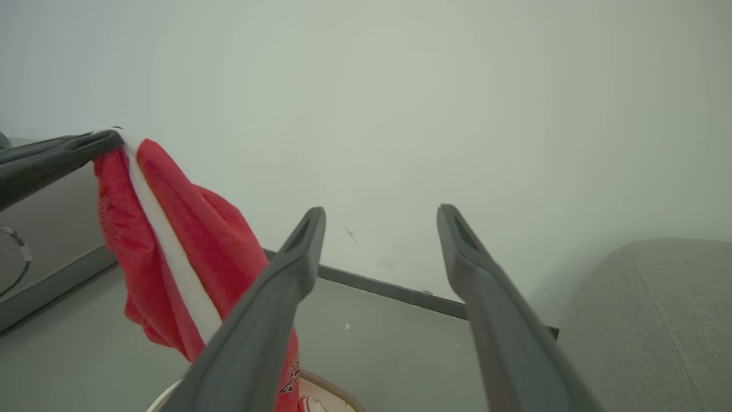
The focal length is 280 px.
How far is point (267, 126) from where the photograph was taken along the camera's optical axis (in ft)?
1.75

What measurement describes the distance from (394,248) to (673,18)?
1.555 ft

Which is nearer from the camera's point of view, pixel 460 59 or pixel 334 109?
pixel 460 59

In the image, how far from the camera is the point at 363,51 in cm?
42.8

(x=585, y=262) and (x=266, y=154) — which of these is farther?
(x=266, y=154)

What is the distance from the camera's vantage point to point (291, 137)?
0.53 m

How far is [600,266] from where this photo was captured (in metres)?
0.39

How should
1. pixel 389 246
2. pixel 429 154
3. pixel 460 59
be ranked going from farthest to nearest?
pixel 389 246, pixel 429 154, pixel 460 59

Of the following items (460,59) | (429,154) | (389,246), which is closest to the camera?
(460,59)

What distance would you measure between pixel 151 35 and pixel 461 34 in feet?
1.93

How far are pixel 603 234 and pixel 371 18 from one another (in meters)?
0.47

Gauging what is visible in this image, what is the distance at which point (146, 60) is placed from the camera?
56.1 cm

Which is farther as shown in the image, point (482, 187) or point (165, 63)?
point (165, 63)

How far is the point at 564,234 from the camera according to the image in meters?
0.43

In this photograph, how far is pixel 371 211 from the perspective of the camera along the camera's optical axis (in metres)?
0.54

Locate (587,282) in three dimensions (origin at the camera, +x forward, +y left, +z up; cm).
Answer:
(40.4, -31.9, -8.1)

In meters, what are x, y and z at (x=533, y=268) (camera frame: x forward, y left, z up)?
(0.487, -0.286, -0.071)

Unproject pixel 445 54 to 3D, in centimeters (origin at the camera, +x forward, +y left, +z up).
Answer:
(38.6, -10.6, 23.9)

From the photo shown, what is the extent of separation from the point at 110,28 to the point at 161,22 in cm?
14.9

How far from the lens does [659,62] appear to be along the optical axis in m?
0.30

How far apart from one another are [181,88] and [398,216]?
50.6 centimetres

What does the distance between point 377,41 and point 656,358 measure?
1.610 feet

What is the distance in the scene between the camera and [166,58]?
544mm
